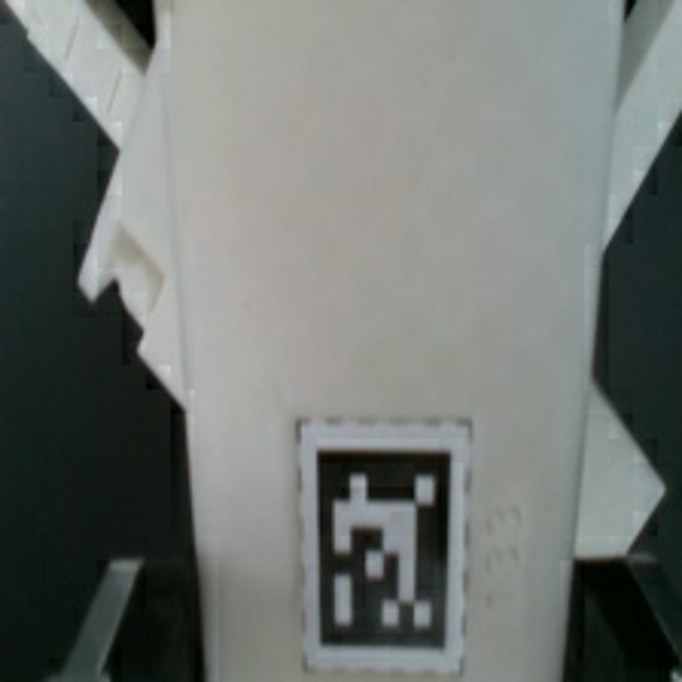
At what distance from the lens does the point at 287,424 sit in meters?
0.07

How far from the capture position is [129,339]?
25.0 cm

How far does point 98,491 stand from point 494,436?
0.26 metres

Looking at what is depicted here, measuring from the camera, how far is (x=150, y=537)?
27.0 centimetres

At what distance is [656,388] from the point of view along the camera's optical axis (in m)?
0.25

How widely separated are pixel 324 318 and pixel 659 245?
232 millimetres

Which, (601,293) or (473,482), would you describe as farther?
(601,293)

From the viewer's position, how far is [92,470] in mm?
263

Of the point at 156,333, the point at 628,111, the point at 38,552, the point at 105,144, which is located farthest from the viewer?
the point at 38,552

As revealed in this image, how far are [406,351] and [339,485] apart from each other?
0.01m

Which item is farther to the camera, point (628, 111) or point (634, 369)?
point (634, 369)

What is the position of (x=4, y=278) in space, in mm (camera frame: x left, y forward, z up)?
(174, 245, 16)

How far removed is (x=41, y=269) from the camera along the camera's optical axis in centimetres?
24.4

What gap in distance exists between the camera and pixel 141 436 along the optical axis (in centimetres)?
26.0

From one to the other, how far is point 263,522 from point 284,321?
1.7 cm

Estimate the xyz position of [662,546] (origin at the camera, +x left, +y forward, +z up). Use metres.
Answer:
(-0.173, 0.263, -0.065)

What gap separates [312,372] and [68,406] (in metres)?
0.24

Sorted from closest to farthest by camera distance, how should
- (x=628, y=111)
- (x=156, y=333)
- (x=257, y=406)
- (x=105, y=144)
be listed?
(x=257, y=406), (x=156, y=333), (x=628, y=111), (x=105, y=144)

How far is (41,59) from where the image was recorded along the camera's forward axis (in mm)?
225

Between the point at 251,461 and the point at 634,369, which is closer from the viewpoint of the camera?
the point at 251,461

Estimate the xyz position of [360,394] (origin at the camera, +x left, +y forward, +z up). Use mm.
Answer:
(-2, 65, -5)

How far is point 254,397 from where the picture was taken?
0.07 metres

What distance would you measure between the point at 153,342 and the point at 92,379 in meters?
0.17
